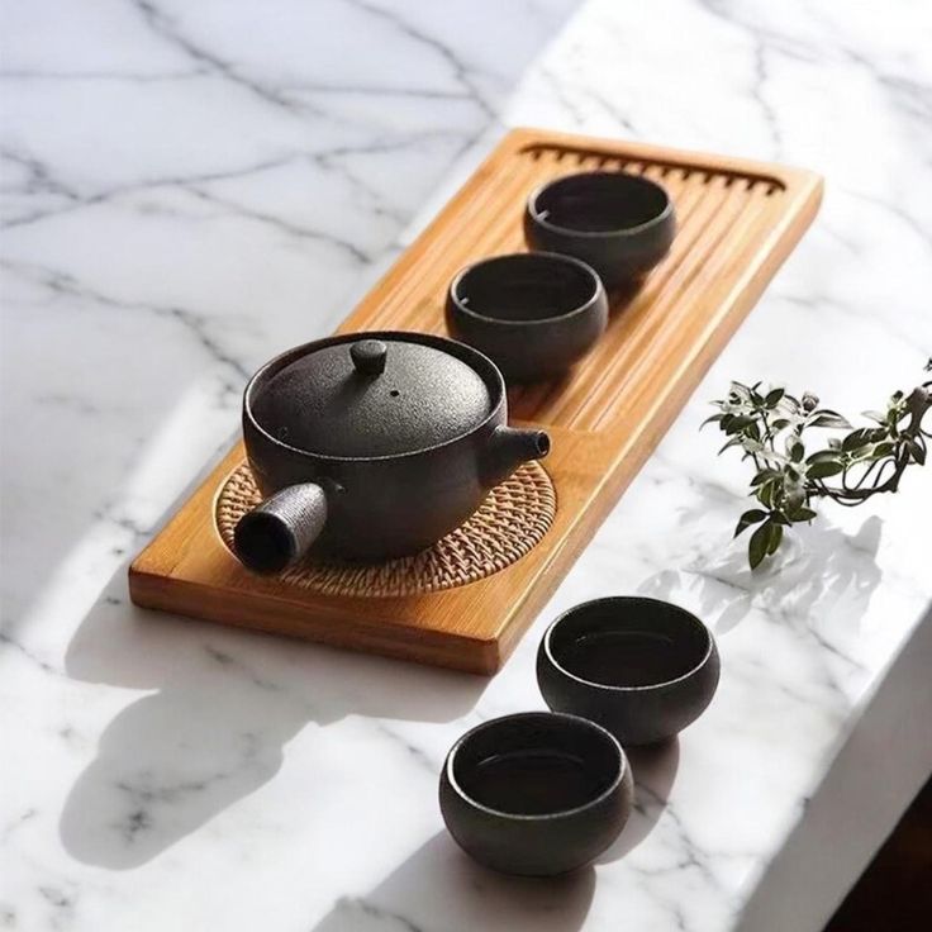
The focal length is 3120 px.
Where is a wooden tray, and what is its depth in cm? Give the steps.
Pixel: (570, 408)
Edges: (271, 631), (773, 165)
Size in the image = sqrt((773 - 271)^2 + (631 - 165)^2) = 685 px
True size: about 32.0 cm
Distance from the camera = focal length * true size / size in the image = 3120 * 32.0 / 685 = 145.8 cm
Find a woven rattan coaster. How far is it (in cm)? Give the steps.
Pixel: (434, 564)
Edges: (227, 546), (546, 531)
Size in the image = sqrt((546 - 227)^2 + (546 - 531)^2) = 319 px
True size: about 13.6 cm
Distance from the camera = focal length * true size / size in the image = 3120 * 13.6 / 319 = 133.0 cm
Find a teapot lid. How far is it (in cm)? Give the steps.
Pixel: (371, 396)
Edges: (247, 404), (490, 391)
Size in the image = sqrt((490 - 247)^2 + (404 - 391)^2) = 243 px
True size: about 10.0 cm
Distance from the camera = focal length * true size / size in the image = 3120 * 10.0 / 243 = 128.4 cm
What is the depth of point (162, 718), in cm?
125.4
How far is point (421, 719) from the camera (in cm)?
124.9
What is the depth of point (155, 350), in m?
1.532
